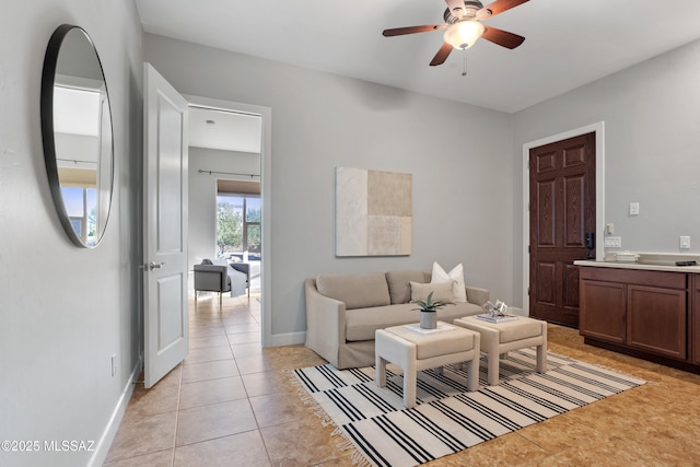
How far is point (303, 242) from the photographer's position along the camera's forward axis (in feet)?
12.5

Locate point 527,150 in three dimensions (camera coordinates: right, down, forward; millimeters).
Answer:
(2467, -1154, 4941)

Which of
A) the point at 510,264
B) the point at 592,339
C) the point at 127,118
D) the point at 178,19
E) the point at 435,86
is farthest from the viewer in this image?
the point at 510,264

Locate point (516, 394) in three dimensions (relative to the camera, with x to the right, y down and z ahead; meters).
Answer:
(1.17, 1.12, 2.49)

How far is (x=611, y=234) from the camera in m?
3.94

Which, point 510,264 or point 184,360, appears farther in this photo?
point 510,264

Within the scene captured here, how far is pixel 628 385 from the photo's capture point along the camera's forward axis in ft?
8.71

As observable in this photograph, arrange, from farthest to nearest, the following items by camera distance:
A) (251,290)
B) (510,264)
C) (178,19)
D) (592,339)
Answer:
(251,290) > (510,264) > (592,339) > (178,19)

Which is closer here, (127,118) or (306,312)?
(127,118)

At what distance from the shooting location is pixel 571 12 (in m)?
2.86

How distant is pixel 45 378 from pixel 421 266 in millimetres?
3825

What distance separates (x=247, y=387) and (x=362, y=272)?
186 centimetres

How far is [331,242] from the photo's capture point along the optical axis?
13.0 feet

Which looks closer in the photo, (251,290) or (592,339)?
(592,339)

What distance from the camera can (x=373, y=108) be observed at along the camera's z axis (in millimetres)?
4203

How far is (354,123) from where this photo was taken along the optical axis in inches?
161

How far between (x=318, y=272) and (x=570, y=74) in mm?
3565

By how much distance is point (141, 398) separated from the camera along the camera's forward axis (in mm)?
2447

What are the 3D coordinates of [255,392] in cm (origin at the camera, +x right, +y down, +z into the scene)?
(-68, 114, 257)

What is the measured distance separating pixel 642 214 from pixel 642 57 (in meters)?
1.59

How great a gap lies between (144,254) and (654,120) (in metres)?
4.86

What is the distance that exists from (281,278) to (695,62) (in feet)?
14.6

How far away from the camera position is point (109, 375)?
77.0 inches
